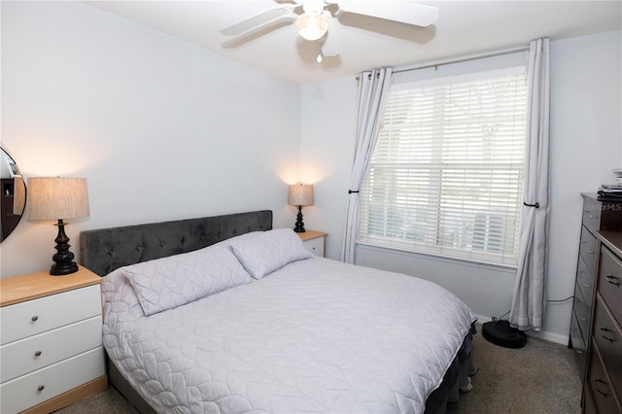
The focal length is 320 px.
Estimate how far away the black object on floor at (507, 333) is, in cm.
272.5
